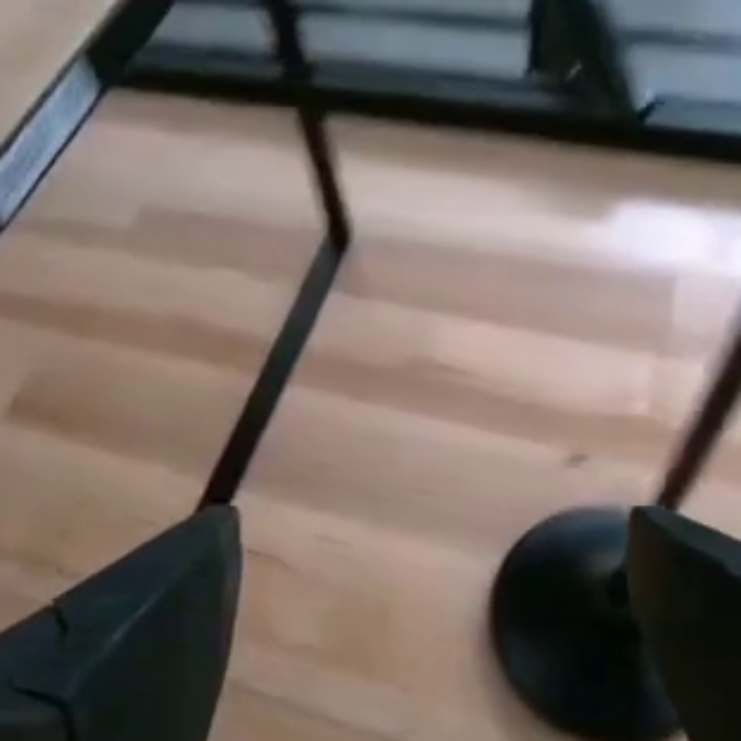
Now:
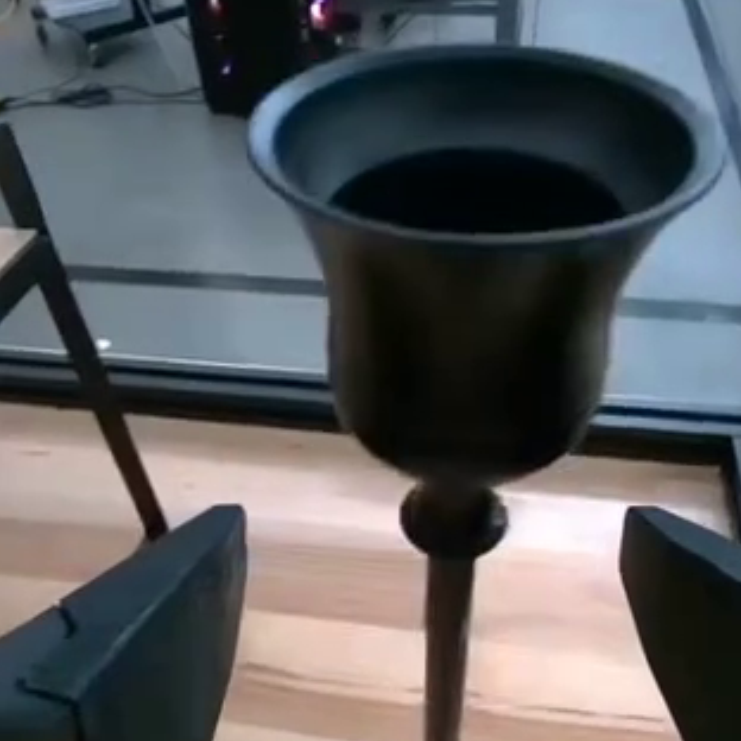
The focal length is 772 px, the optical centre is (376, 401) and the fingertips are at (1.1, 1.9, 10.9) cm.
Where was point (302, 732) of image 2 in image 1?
[488, 431]
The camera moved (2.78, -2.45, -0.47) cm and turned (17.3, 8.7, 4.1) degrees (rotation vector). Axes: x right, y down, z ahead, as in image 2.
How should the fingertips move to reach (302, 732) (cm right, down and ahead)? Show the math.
Same point in image 1: (488, 431)
Lens distortion: small
Corrected for the turn = (488, 431) rotated by (-17.3, -8.7, -4.1) degrees = (383, 669)
Parallax in x = 383 - 302 = 81 px
Pixels from centre = 383 - 376 = 7 px
Depth = (focal length * move right - pixels from centre * move ahead) / parallax = (772 * 2.78 - 7 * (-0.47)) / 81 = (2146.16 - (-3.29)) / 81 = 2149.45 / 81 = 26.5 cm
Right of the camera = (x - centre x) * depth / focal length = (302 - 376) * 26.5 / 772 = -2.5 cm
Down from the camera = (y - centre y) * depth / focal length = (732 - 401) * 26.5 / 772 = 11.4 cm
From the fingertips = (right, down, depth) - fingertips = (-2.5, 11.4, 26.5) - (1.1, 1.9, 10.9) = (-3.6, 9.5, 15.6) cm
Between the fingers? no
